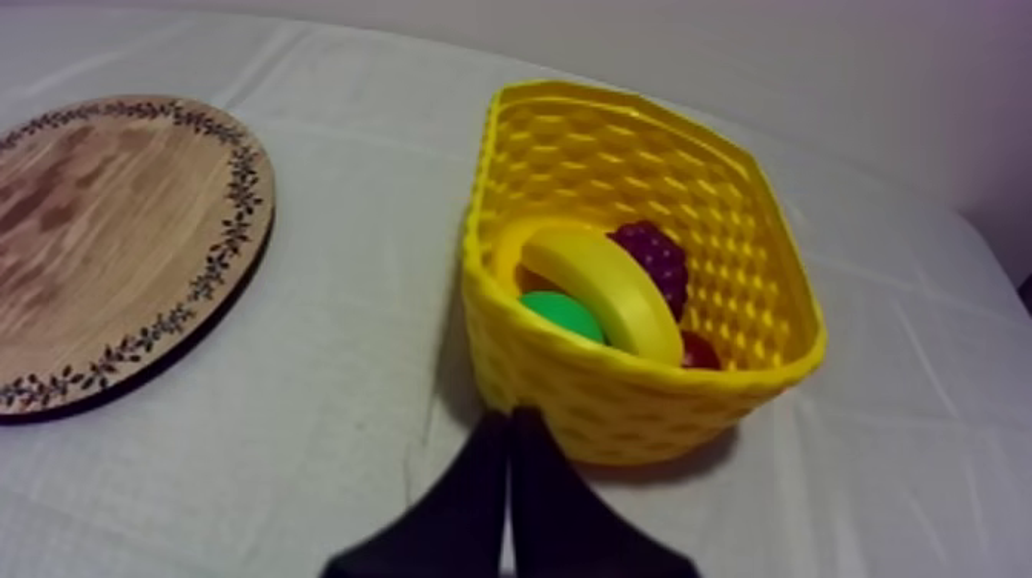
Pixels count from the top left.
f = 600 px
Which would take less wrapping paper to cover completely, the curved yellow toy banana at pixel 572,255 or the yellow basket at pixel 593,157?
The curved yellow toy banana
From a fixed spot the same distance from both, which of the yellow basket at pixel 593,157 or the curved yellow toy banana would need more zoom to fill the frame?
The curved yellow toy banana
